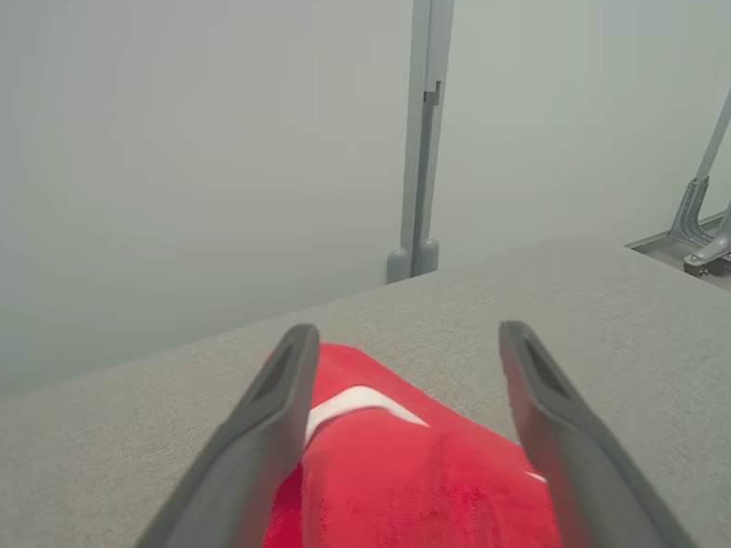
Depth of the surface at [663, 329] from the viewer (inches)? Reply in plain English. Answer: I'd estimate 14.9 inches.
What depth would a depth sensor at the camera report for the surface at [725, 233] (inches)? Reply in plain English. Answer: The surface at [725, 233] sits about 45.0 inches away.
From where this photo was taken, how far away is the surface at [344, 125] (inches)? Reply in plain English. Answer: Approximately 25.4 inches.
For the surface at [403, 201] and the surface at [359, 307], which is farther from the camera? Reply in plain English. Answer: That would be the surface at [403, 201].
